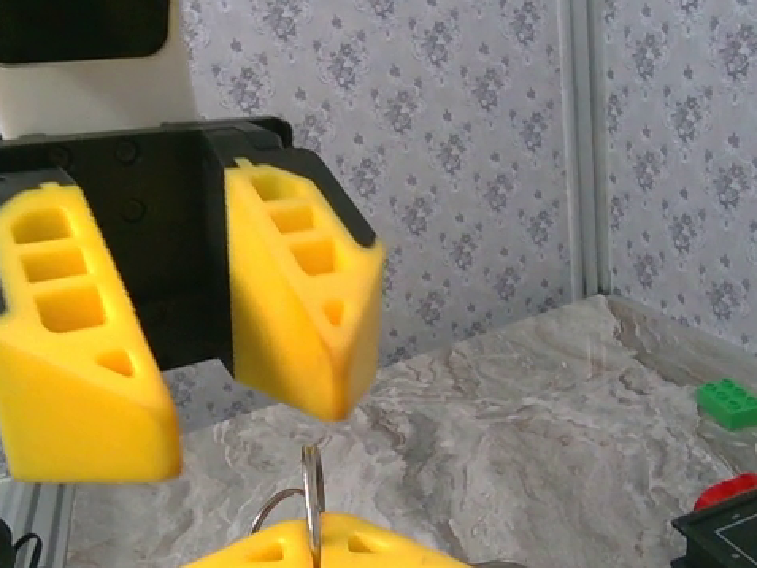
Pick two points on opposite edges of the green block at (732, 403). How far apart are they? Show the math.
True span ≈ 3.9 cm
Opposite edges: (719, 421), (744, 388)
Apparent span = √((744 - 719)² + (421 - 388)²) = 41 px
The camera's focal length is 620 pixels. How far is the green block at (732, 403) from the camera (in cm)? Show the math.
Distance = focal length × true span / apparent span = 620 × 3.9 / 41 = 59.0 cm
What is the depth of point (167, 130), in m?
0.153
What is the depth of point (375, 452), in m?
0.628
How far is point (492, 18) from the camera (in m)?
0.728
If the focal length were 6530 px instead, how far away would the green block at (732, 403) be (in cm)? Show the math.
Distance = focal length × true span / apparent span = 6530 × 3.9 / 41 = 621.1 cm
